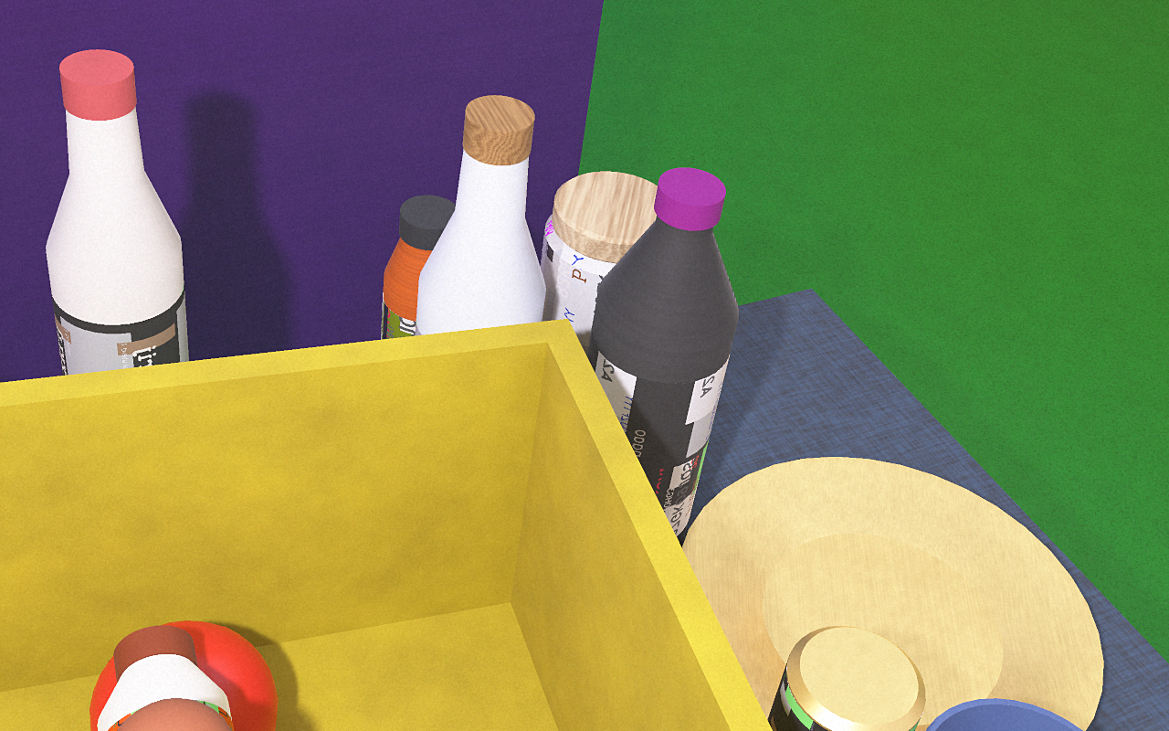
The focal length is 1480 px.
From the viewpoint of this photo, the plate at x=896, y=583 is 76.9 cm away.
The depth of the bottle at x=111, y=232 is 65.3 cm.
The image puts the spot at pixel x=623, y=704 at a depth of 58.0 cm.
